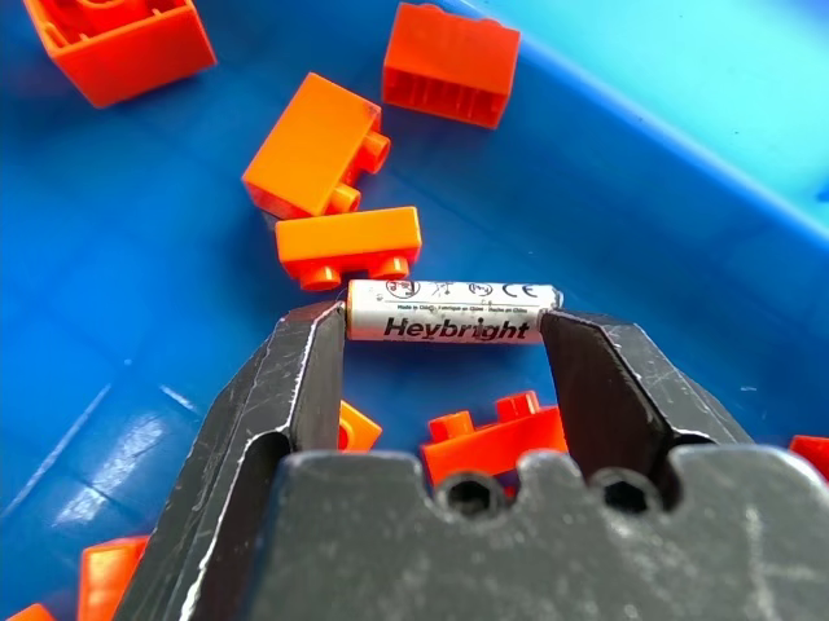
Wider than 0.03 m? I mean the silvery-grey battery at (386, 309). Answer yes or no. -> no
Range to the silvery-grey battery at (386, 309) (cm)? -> around 10.9 cm
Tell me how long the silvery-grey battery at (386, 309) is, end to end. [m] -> around 0.045 m
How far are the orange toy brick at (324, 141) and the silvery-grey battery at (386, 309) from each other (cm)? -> around 4.1 cm
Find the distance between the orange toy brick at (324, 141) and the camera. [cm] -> around 11.5 cm
